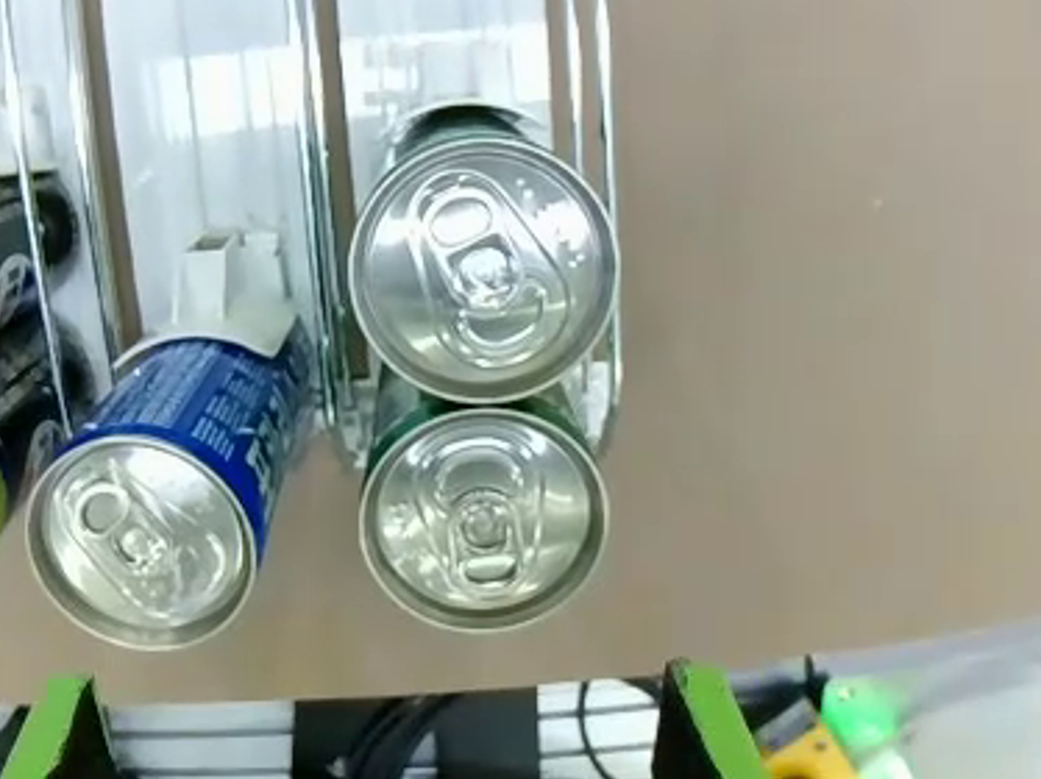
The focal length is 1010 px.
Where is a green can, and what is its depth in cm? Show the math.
Location: (480, 496)
Edge pixels: (363, 495), (604, 520)
Size in pixels = sqrt((604 - 363)^2 + (520 - 495)^2) = 242 px
Physical size ≈ 5.0 cm
Distance = focal length * physical size / size in pixels = 1010 * 5.0 / 242 = 20.9 cm
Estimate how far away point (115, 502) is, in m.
0.21
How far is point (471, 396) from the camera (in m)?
0.20
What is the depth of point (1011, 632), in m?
0.54
